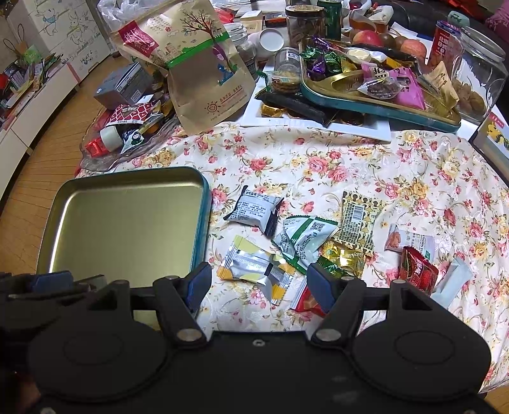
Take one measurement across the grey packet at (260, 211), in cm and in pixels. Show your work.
Actual size ≈ 4.8 cm
Edge pixels: (236, 201), (277, 219)
Size in pixels = √((277 - 236)² + (219 - 201)²) = 45 px
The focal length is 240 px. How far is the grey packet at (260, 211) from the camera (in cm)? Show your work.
Distance = focal length · actual size / size in pixels = 240 · 4.8 / 45 = 25.6 cm
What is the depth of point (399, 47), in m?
0.375
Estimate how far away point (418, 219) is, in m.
0.240
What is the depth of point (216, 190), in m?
0.299
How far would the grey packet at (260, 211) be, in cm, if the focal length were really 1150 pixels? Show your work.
Distance = focal length · actual size / size in pixels = 1150 · 4.8 / 45 = 122.7 cm
